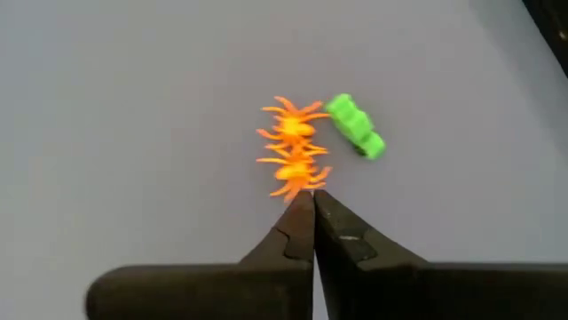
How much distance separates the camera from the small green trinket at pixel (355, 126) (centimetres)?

13.5 centimeters

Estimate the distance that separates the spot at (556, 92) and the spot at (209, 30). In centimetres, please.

18.5 centimeters

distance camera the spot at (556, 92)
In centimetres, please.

15.1 centimeters

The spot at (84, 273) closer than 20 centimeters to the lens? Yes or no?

Yes

